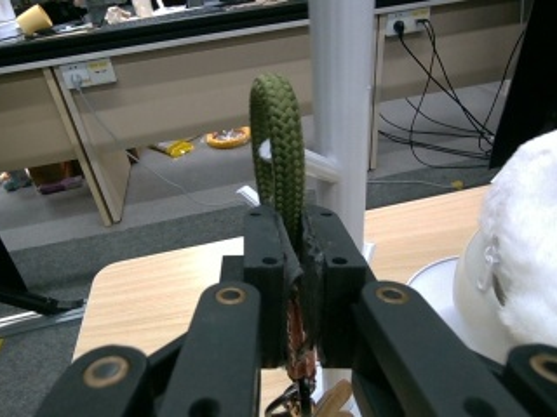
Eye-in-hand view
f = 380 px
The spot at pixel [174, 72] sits 1.4 m from the camera.
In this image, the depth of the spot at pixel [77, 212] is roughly 1.7 m.
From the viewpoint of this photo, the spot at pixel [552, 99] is 1.3 m away.
